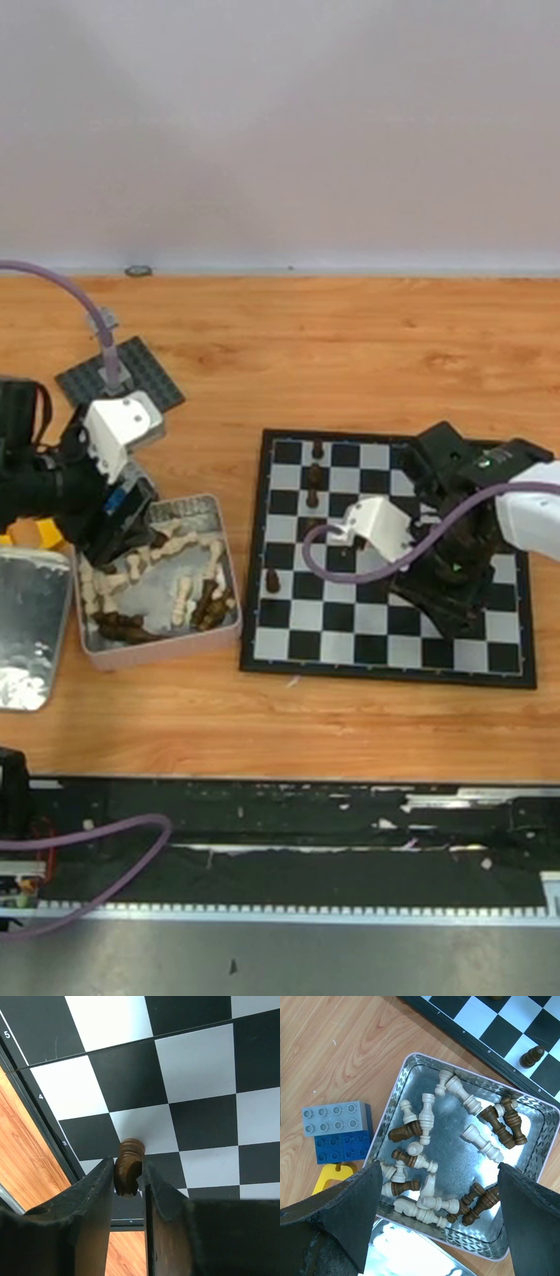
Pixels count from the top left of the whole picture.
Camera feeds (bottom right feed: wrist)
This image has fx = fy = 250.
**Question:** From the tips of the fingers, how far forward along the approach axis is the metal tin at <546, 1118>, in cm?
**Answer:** 12.1

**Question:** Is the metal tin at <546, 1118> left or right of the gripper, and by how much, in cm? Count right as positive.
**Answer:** +12.2

